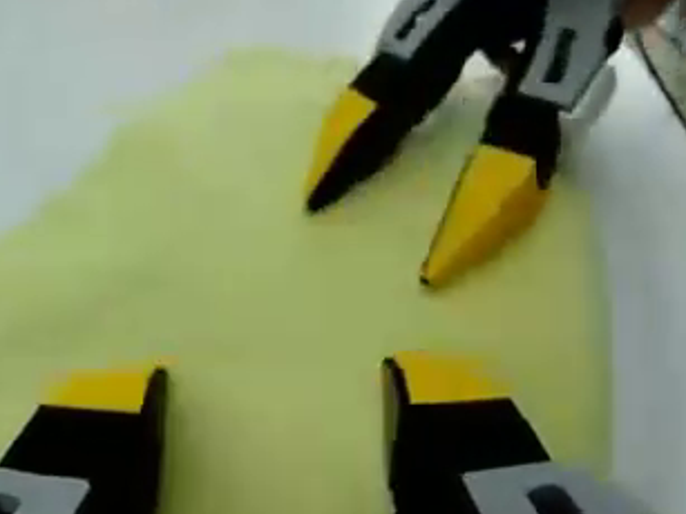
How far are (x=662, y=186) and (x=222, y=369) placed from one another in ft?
0.797

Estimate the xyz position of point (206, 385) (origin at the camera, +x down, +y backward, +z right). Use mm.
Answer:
(38, -130, -37)

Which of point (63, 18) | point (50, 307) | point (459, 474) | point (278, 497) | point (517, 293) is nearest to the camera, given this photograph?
point (459, 474)

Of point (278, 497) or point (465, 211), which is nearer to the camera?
point (278, 497)

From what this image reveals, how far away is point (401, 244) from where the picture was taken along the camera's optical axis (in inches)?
6.94

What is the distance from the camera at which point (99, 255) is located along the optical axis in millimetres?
159

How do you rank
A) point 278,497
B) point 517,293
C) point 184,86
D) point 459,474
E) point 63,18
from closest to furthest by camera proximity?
point 459,474 → point 278,497 → point 517,293 → point 184,86 → point 63,18

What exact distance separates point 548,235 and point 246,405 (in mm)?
134

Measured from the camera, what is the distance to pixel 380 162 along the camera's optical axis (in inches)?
7.92

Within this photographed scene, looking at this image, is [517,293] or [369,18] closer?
[517,293]

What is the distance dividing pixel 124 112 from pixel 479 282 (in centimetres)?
20.2

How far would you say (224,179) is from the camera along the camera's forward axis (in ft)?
0.646

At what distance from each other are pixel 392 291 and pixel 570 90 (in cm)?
9.2

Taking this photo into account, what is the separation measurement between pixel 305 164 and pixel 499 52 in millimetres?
107

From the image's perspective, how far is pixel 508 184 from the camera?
0.147 metres

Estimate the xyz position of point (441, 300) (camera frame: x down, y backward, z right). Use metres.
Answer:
(0.015, -0.159, 0.033)

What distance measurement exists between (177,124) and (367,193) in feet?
0.356

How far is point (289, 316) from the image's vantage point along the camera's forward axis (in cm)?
15.1

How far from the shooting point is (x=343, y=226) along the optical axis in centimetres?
18.1

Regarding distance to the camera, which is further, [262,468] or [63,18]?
[63,18]

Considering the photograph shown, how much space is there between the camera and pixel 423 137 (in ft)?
0.745

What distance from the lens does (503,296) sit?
162mm

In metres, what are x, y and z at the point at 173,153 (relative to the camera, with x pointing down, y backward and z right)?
(-0.047, -0.208, -0.079)
